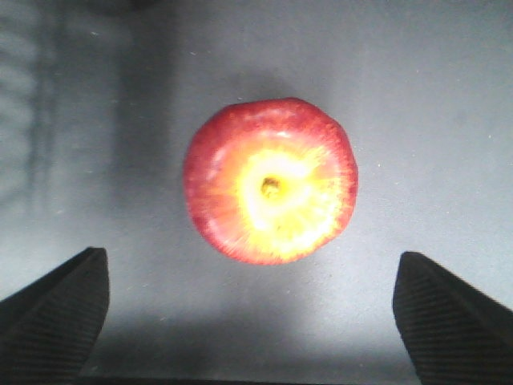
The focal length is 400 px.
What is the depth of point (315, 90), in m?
0.22
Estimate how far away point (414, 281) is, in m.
0.10
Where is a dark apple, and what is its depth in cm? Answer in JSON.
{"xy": [271, 172], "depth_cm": 15.4}
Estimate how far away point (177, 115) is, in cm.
21.8
